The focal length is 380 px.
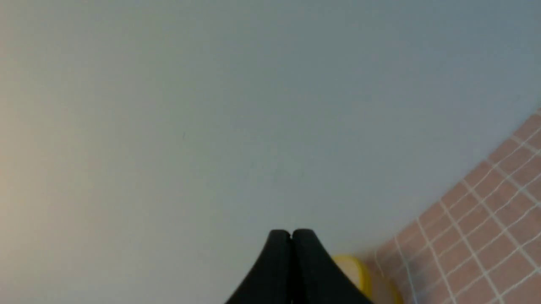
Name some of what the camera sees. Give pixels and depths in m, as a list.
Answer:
- wall [211,105]: 0.602 m

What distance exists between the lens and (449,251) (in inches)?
19.97

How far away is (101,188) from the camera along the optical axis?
67.8 centimetres

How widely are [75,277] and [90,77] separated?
1.436 ft

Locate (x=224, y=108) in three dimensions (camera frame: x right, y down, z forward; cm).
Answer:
(-8.5, -8.0, 60.5)

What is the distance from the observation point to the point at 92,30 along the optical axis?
0.534 metres

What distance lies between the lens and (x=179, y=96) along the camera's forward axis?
0.586 meters

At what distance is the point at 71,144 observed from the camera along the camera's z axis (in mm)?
633

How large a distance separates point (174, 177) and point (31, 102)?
0.247 m

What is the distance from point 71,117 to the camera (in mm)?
607

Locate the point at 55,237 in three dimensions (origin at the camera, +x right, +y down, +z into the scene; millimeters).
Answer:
(-425, 150, 733)

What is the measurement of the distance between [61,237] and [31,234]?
2.31 inches

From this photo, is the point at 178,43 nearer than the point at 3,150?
Yes

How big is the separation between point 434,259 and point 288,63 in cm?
34.3

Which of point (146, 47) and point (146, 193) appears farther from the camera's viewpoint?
point (146, 193)

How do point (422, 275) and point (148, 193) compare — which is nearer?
point (422, 275)

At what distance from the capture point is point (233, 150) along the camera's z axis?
2.100ft

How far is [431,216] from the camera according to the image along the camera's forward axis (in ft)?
1.953
